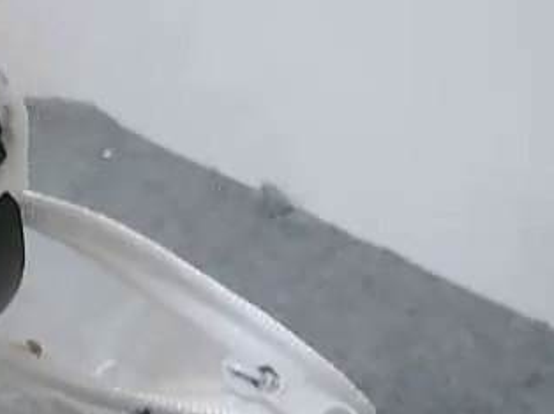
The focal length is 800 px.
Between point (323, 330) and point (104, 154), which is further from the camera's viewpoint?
point (104, 154)

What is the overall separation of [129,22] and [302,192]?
19.1 centimetres

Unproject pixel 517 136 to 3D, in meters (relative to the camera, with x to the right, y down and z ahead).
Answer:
(0.124, -0.036, 0.437)

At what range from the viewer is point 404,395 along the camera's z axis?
39.0 centimetres

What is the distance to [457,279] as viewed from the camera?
0.476m

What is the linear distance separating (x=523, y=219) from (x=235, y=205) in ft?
0.586

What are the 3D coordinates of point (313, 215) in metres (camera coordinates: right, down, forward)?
(0.023, 0.006, 0.525)

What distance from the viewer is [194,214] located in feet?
1.691

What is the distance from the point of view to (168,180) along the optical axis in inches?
21.65

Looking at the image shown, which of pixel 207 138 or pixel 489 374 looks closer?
pixel 489 374

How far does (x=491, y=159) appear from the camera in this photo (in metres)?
0.449

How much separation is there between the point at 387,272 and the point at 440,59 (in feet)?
0.402

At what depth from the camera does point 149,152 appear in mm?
584

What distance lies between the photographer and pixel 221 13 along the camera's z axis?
0.541m

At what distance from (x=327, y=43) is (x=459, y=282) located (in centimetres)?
16.3

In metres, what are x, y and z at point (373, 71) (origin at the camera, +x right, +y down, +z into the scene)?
(0.055, -0.078, 0.480)

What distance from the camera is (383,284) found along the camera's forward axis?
46.6 cm

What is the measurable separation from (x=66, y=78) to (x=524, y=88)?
396mm

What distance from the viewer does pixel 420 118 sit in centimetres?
46.9
